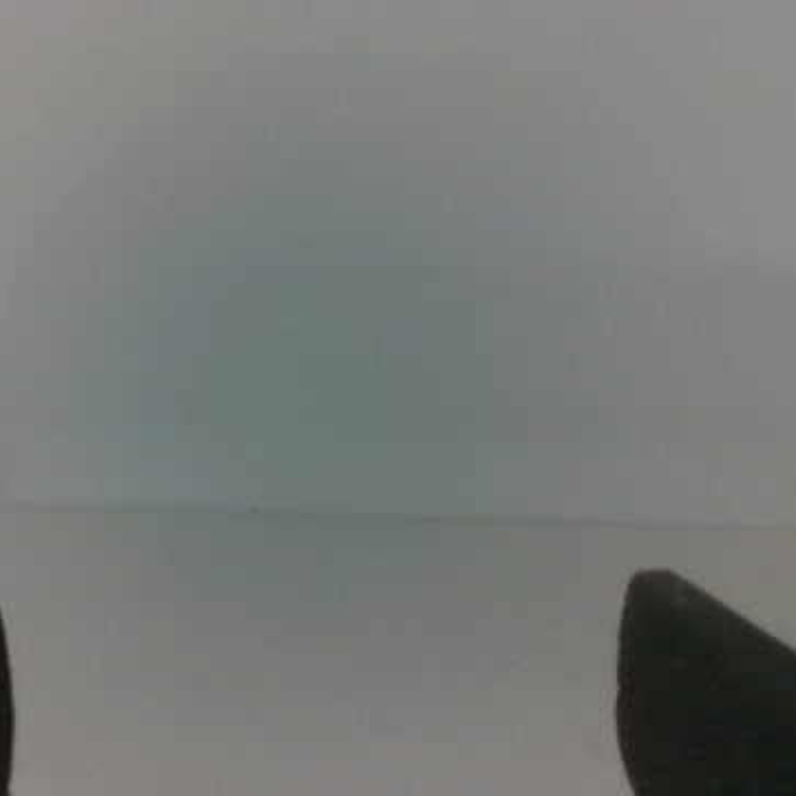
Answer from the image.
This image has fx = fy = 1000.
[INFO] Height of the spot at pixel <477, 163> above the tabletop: 23.0 cm
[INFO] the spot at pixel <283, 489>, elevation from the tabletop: 1.6 cm
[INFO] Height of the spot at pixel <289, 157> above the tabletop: 23.1 cm
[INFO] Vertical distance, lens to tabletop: 27.9 cm
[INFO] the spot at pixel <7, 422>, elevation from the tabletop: 5.7 cm
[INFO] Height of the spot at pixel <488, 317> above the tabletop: 13.8 cm
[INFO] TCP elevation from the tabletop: 21.4 cm
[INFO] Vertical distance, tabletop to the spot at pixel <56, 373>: 9.3 cm
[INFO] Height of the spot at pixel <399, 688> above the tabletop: 0.0 cm
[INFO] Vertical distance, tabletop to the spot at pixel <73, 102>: 25.8 cm
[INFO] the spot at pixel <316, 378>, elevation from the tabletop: 9.5 cm
